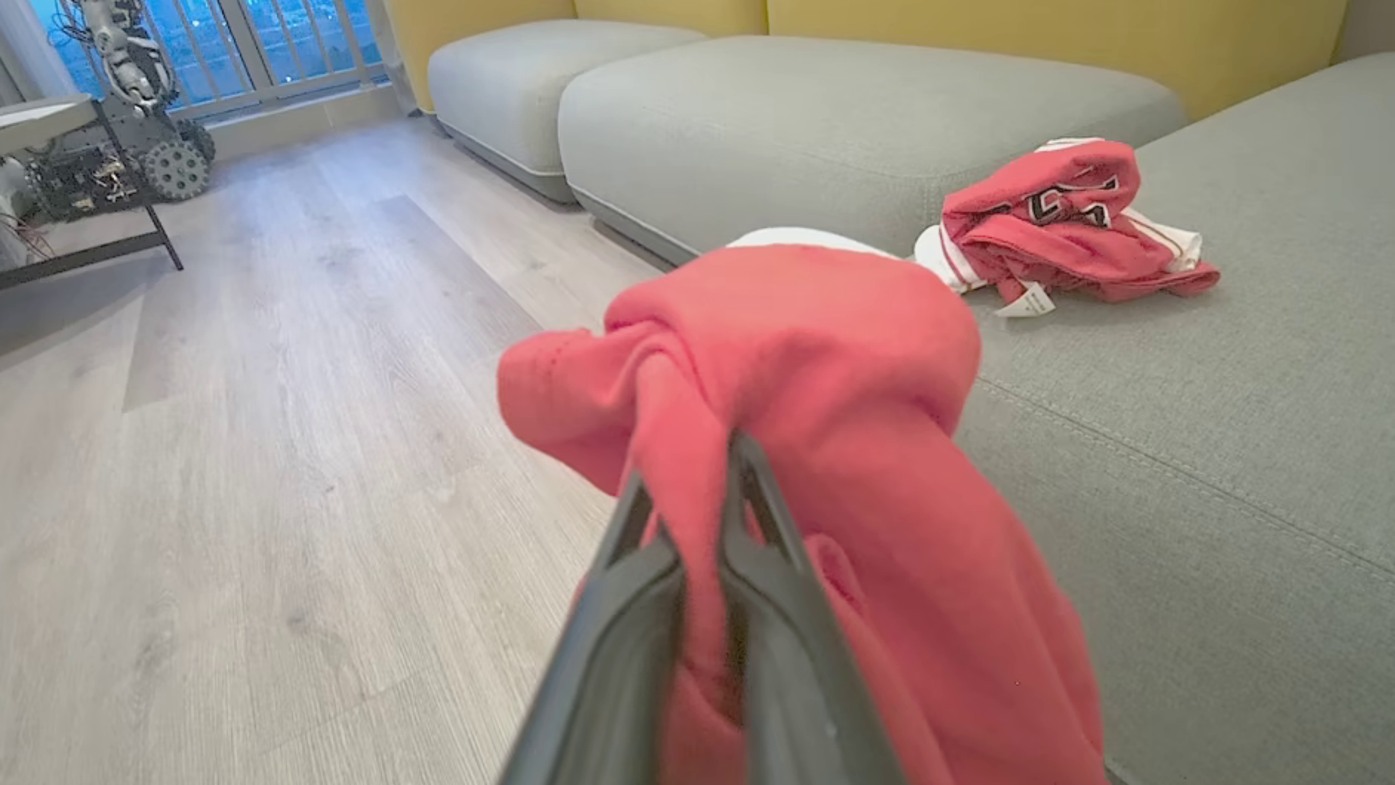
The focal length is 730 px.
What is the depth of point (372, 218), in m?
2.070
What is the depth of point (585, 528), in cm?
89.5
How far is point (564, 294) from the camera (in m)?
1.485
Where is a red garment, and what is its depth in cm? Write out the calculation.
Location: (1038, 228)
Endpoints: (1072, 144), (1084, 289)
Size in pixels = √((1084 - 1072)² + (289 - 144)²) = 145 px
Actual size ≈ 9.4 cm
Distance from the camera = focal length × actual size / size in pixels = 730 × 9.4 / 145 = 47.3 cm
